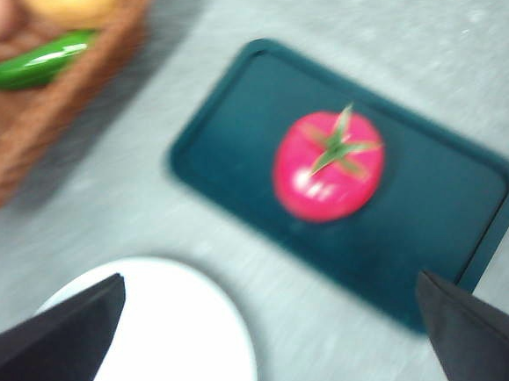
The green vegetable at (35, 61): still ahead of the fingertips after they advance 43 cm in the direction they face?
no
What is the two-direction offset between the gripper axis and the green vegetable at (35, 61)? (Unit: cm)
20.2 cm to the left / 5.2 cm up
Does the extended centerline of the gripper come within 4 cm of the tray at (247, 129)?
yes
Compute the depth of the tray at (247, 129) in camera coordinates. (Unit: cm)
about 35.0 cm
